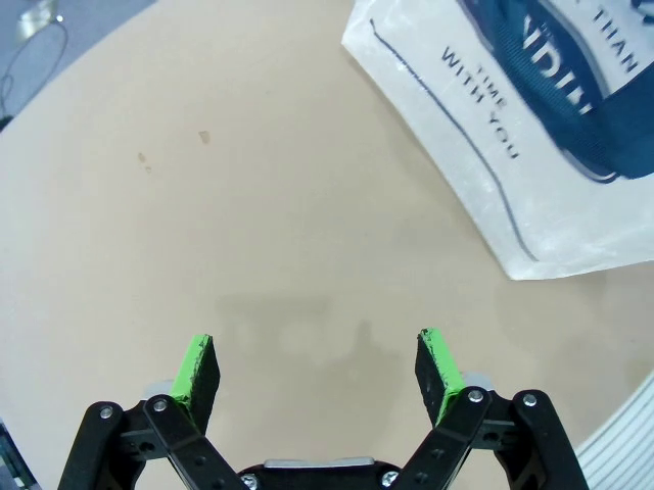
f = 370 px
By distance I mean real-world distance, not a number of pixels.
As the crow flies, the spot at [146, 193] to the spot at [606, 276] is 41.7 centimetres.
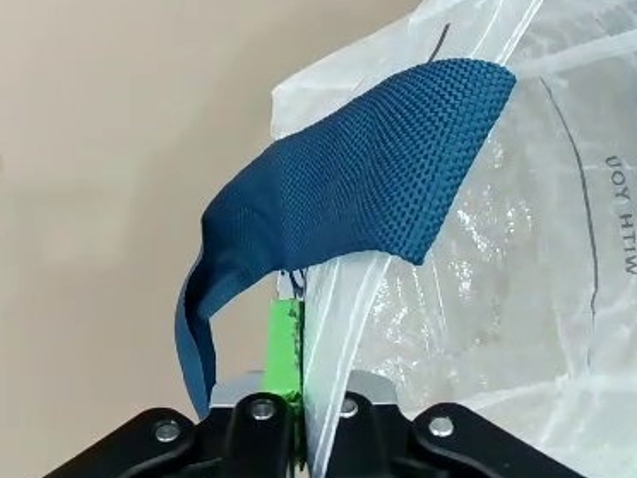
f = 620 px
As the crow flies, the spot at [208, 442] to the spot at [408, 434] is 3.7 centimetres.
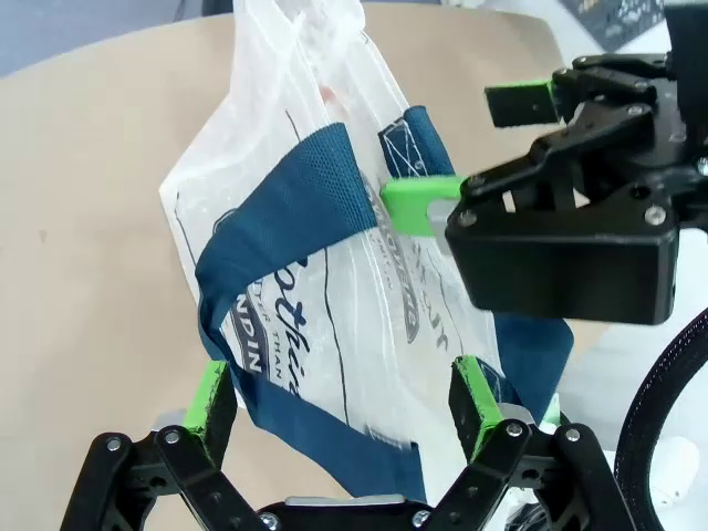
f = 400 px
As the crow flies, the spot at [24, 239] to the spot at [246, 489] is 36.7 centimetres.
